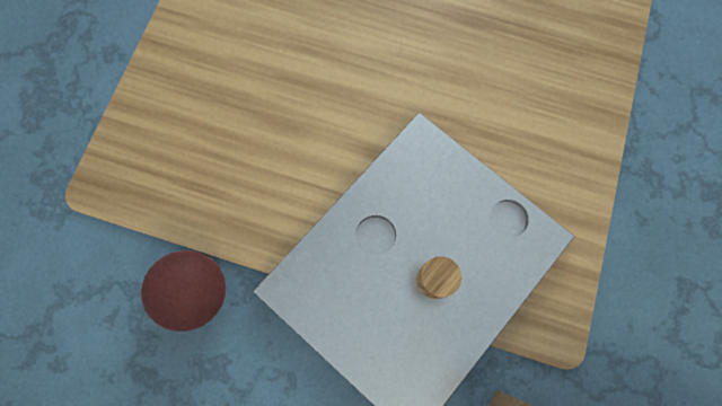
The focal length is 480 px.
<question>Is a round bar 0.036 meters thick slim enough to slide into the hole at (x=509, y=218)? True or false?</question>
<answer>False</answer>
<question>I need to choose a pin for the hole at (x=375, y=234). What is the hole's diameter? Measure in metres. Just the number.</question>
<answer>0.022</answer>
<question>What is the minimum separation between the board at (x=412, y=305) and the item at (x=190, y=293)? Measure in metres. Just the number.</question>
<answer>0.013</answer>
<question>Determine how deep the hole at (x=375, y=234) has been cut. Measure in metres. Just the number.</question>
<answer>0.006</answer>
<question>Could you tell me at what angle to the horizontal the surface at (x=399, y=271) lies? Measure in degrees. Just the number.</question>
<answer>0</answer>
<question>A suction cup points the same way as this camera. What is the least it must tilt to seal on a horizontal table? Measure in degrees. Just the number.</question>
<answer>14</answer>
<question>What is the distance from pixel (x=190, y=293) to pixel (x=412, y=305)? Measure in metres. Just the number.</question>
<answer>0.109</answer>
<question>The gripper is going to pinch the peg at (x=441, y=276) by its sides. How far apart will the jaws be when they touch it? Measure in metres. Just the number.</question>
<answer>0.020</answer>
